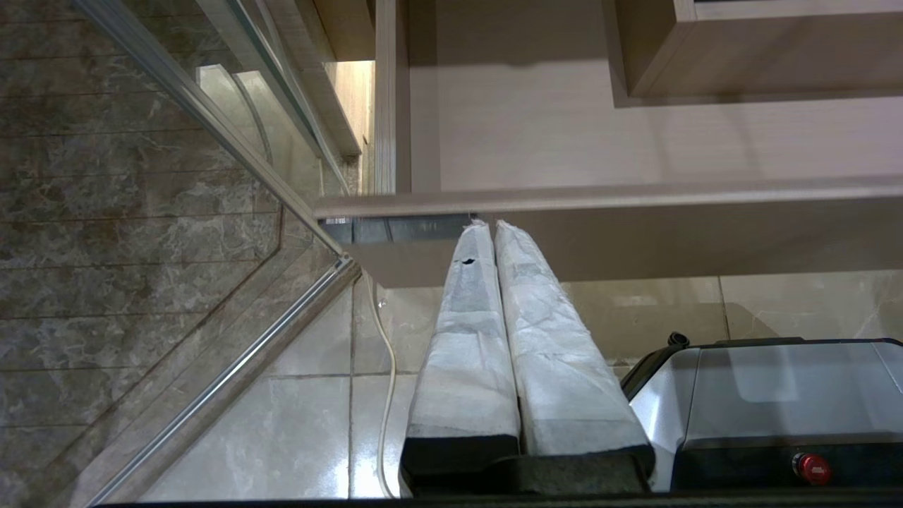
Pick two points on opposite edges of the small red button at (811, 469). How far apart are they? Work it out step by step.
Physical size ≈ 3.5 cm
Edges: (793, 469), (830, 469)
Size in pixels = 830 - 793 = 37 px
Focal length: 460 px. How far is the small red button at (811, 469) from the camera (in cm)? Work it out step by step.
Distance = focal length * physical size / size in pixels = 460 * 3.5 / 37 = 43.5 cm
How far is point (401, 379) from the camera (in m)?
0.715
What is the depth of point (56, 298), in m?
0.743
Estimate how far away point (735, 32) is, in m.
0.411
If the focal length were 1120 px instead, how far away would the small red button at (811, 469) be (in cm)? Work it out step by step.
Distance = focal length * physical size / size in pixels = 1120 * 3.5 / 37 = 105.9 cm
